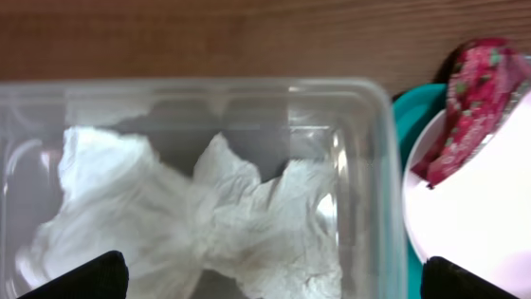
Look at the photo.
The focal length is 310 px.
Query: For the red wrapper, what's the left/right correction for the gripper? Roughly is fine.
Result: Right 17 cm.
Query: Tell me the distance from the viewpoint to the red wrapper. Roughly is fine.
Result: 24 cm.
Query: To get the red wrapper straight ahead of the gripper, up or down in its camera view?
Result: Up.
